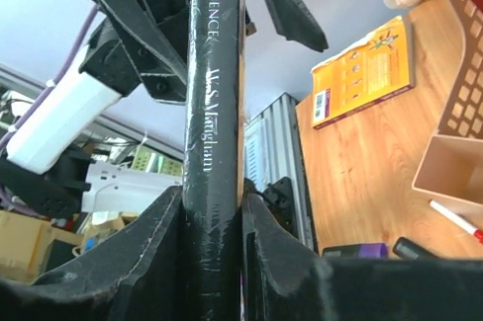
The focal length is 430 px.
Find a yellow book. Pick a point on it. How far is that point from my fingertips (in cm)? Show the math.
Where the fingertips would meet: at (213, 196), depth ≈ 14.9 cm
Yellow book: at (366, 75), depth ≈ 69.5 cm
Forward = object depth - fingertip depth = 69.5 - 14.9 = 54.6 cm
Right of the fingertips ≈ 23.0 cm
Down from the fingertips ≈ -13.2 cm
Total distance = sqrt(forward^2 + right^2 + down^2) = sqrt(54.6^2 + 23.0^2 + (-13.2)^2) = 60.7 cm
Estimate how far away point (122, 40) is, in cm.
31.1
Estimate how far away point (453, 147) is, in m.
0.455
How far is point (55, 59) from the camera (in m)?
0.810
